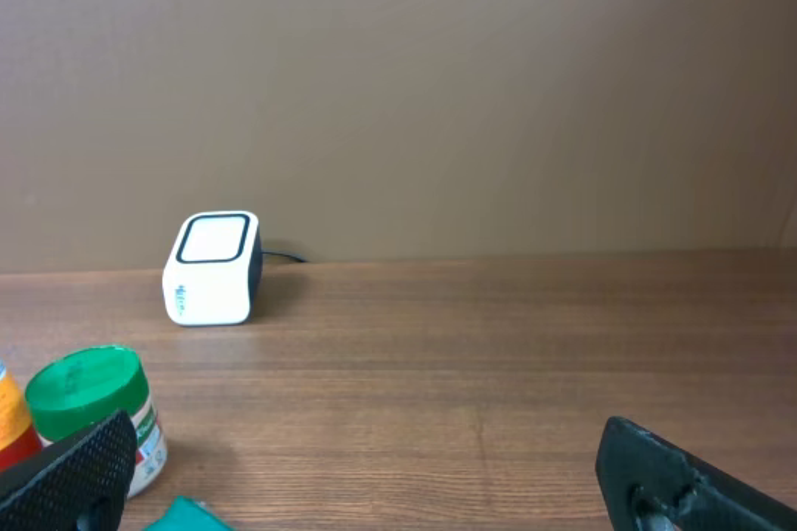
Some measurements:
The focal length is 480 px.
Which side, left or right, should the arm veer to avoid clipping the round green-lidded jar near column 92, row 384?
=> right
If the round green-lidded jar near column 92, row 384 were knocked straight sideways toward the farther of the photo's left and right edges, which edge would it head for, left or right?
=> right
